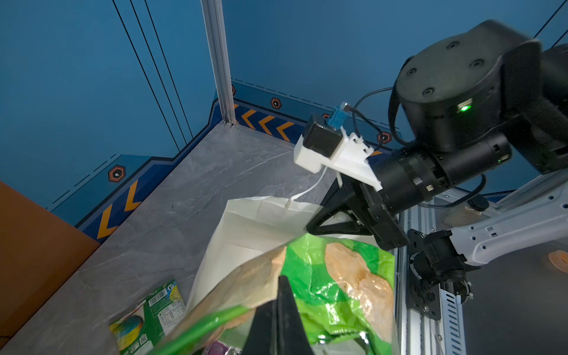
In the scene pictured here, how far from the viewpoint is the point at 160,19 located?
1.615ft

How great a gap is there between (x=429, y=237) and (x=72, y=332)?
2.560ft

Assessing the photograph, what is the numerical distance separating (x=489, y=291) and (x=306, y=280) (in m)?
0.69

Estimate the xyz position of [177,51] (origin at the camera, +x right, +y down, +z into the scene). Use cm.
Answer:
(-28.3, -32.6, 56.4)

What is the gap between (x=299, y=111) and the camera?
0.73 metres

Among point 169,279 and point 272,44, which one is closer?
point 169,279

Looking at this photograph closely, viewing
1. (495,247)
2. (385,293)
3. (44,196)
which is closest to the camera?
(385,293)

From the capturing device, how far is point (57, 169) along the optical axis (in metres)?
0.40

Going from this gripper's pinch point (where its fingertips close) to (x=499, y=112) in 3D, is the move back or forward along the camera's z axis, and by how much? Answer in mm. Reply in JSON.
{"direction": "forward", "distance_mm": 51}

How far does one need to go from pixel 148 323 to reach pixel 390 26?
2.653 ft

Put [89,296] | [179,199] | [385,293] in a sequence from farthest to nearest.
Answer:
[179,199] > [89,296] > [385,293]

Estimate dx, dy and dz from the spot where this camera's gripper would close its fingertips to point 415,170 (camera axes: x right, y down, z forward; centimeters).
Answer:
(13.7, -5.4, 10.0)

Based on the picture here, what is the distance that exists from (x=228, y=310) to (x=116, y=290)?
55.2cm

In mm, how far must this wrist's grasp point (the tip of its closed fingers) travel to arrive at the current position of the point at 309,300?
17

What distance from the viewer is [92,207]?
1.593 ft

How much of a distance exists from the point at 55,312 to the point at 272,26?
834mm

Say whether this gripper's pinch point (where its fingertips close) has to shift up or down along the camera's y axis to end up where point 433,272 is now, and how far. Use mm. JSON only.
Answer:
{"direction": "down", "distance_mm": 151}

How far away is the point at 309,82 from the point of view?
642 mm

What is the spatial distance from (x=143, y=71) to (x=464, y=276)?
83.0cm

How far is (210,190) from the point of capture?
0.63 meters

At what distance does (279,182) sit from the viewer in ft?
2.16

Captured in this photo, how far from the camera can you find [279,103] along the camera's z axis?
0.74 m

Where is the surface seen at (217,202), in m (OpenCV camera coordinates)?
(-0.179, 0.081, 0.604)

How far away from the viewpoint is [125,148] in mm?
516

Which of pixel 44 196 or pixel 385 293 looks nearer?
pixel 385 293

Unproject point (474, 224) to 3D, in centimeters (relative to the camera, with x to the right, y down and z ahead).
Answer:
(38.0, 9.1, 38.1)

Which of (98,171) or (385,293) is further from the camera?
(98,171)
